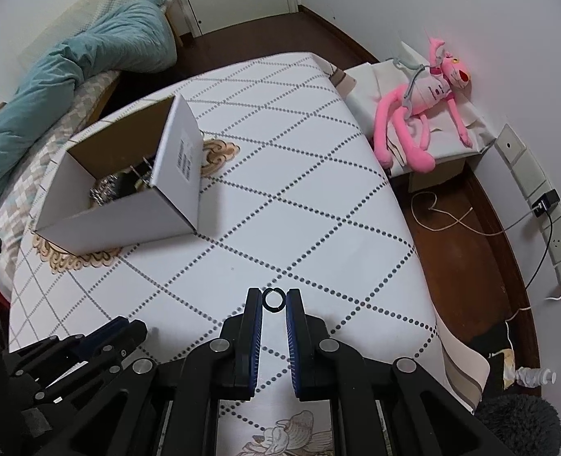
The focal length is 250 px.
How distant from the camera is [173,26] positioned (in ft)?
4.70

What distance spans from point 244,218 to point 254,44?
1.62 meters

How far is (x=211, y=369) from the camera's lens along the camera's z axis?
0.06m

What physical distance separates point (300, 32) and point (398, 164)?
142.7 centimetres

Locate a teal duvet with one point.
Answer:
[51, 97]

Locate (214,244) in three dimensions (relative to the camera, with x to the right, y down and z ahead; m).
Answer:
(-0.055, 0.014, 0.207)

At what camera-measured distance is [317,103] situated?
267 mm

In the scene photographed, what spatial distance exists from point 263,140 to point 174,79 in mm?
1445

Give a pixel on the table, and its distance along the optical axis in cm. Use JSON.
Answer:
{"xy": [316, 200], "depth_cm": 21.0}

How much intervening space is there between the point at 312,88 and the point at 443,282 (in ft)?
1.90

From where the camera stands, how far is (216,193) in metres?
0.23

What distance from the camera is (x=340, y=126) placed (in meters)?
0.24

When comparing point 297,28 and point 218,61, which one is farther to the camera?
point 297,28

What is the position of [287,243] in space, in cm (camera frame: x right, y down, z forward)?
(0.6, 1.2, 19.7)

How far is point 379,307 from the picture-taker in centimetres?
16.4

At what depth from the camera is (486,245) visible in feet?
1.85

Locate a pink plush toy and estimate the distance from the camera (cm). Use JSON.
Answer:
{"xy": [422, 118], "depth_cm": 56.0}

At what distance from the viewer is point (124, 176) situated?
226 mm

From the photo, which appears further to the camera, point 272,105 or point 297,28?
point 297,28

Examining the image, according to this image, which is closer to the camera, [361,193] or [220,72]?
[361,193]
